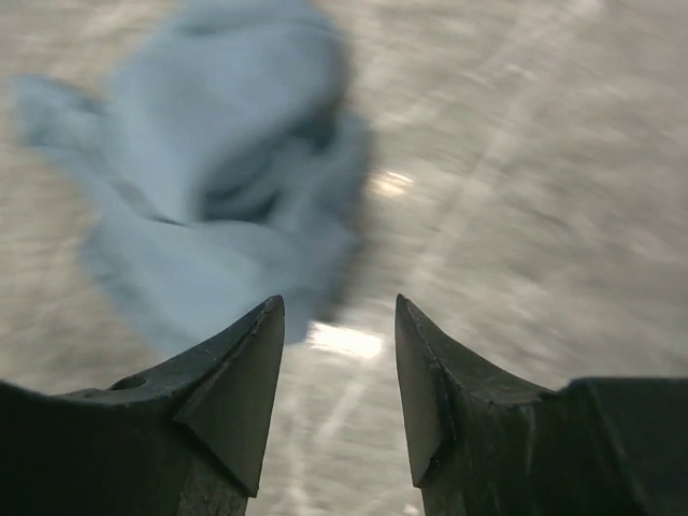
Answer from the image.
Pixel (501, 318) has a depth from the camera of 28.3 centimetres.
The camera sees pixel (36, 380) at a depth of 39.9 centimetres.
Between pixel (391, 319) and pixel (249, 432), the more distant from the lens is pixel (391, 319).
